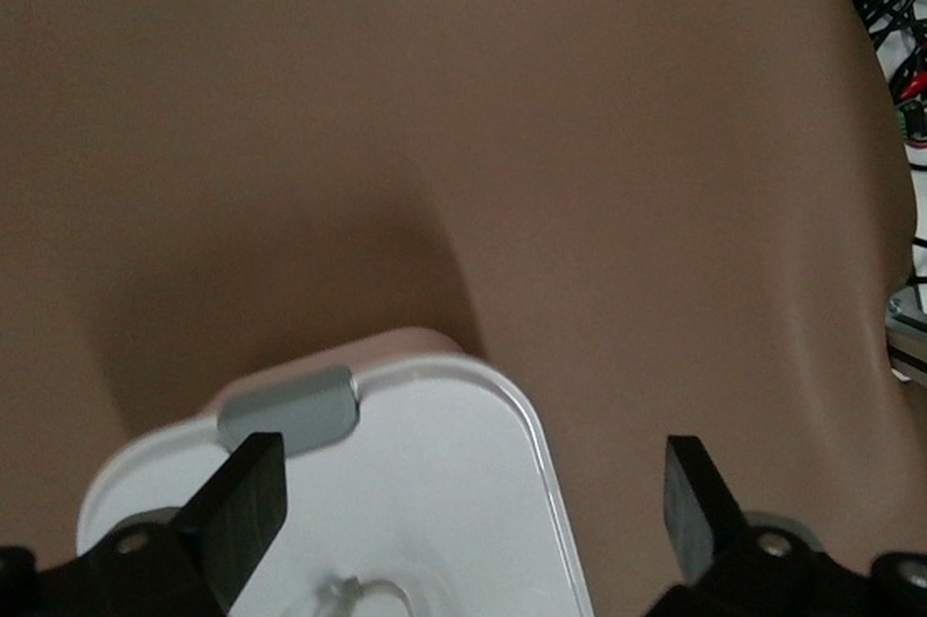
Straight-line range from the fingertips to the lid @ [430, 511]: 0.195 meters.
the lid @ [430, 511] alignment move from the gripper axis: 0.034 meters to the left / 0.102 meters down.
